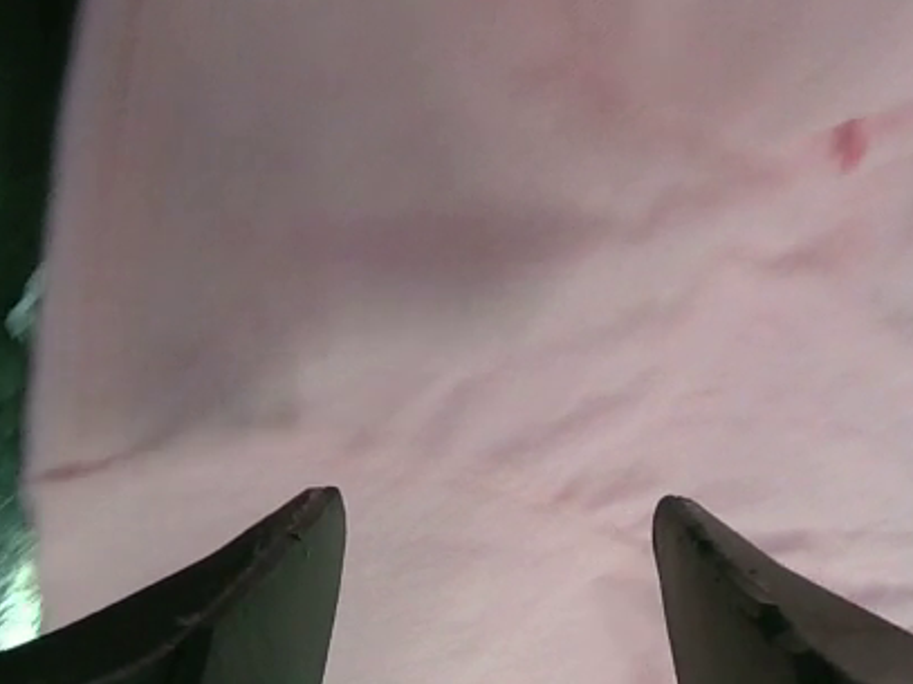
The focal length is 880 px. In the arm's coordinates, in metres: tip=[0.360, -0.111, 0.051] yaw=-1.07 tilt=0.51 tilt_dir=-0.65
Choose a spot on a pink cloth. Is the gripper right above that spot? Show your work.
Pink cloth: pixel (519, 196)
Where the gripper would land: (414, 387)
Error right in the image ≈ 0.022 m
Error up in the image ≈ 0.038 m
Image right, in the arm's axes = (cos(yaw), sin(yaw)) = (cos(-1.07), sin(-1.07)) = (0.480, -0.877)
Image up, in the arm's axes = (-sin(yaw), cos(yaw)) = (0.877, 0.480)
Move = error right · image right + error up · image up = 0.022 · (0.480, -0.877) + 0.038 · (0.877, 0.480) = (0.044, -0.001) m
Goal = tip + move = (0.360, -0.111) + (0.044, -0.001) = (0.404, -0.112) m
Length of the move = √(0.044² + (-0.001)²) = 0.044 m
Lined up (within 0.02 m)? 0.044 ≥ 0.02, so no
